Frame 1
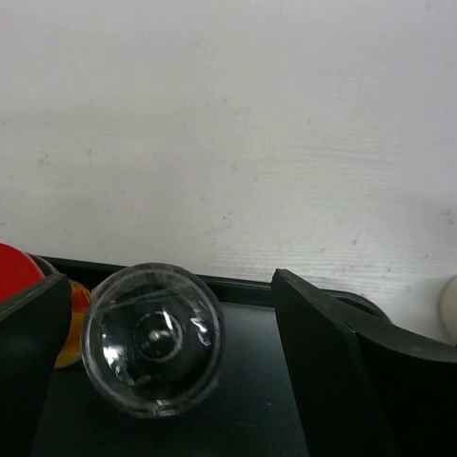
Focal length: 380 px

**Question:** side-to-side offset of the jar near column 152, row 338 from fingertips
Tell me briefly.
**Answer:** Probably 0.7 cm left.

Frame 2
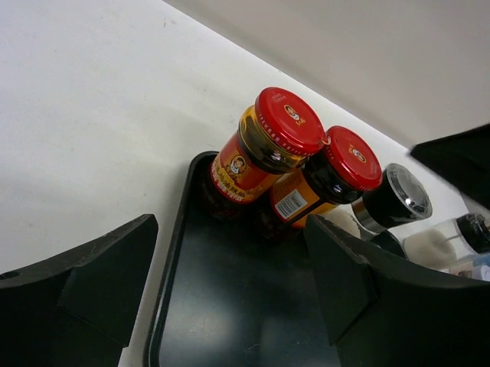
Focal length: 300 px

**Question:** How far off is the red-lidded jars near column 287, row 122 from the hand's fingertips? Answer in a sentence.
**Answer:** I'd put it at 11.0 cm.

